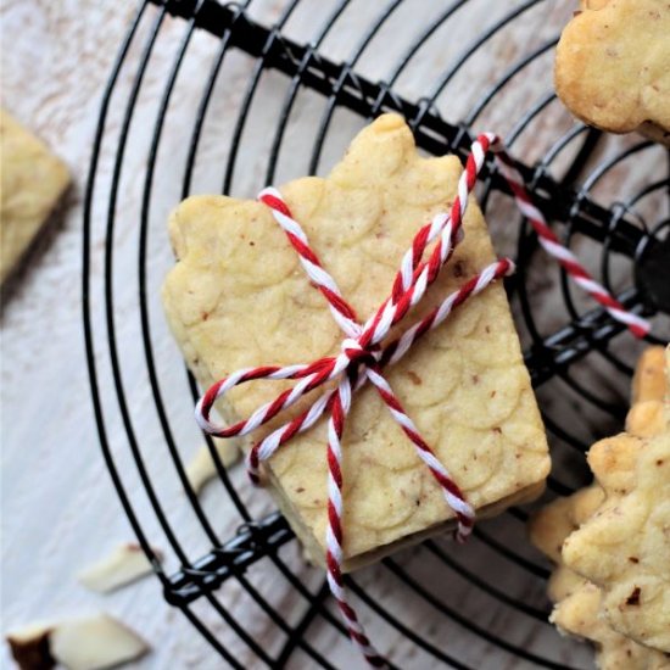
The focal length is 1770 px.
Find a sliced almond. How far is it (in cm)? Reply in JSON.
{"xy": [117, 569], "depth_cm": 30.7}
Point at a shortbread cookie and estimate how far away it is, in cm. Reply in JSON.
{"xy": [295, 327], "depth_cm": 26.0}
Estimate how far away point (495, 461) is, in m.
0.259
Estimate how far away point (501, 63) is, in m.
0.307
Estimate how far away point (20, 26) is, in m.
0.311
